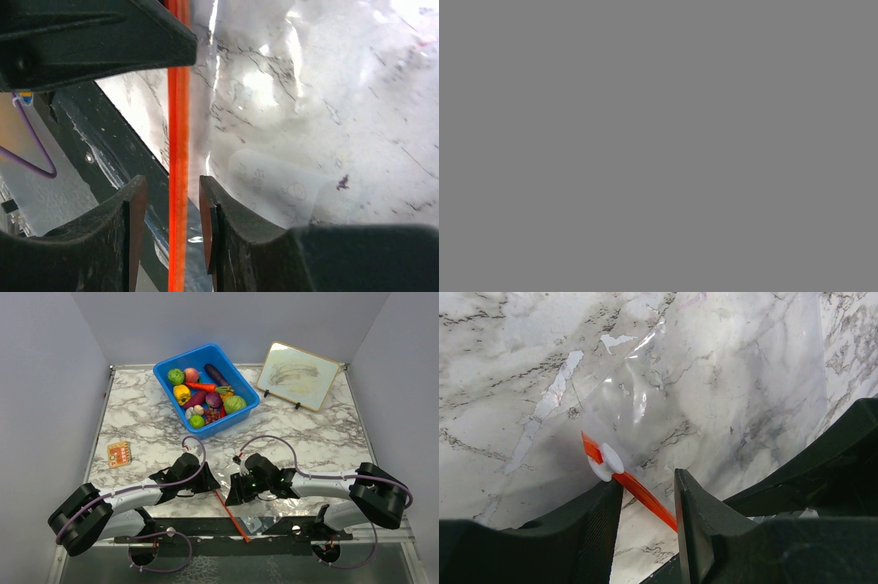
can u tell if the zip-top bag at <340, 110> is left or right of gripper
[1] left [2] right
2
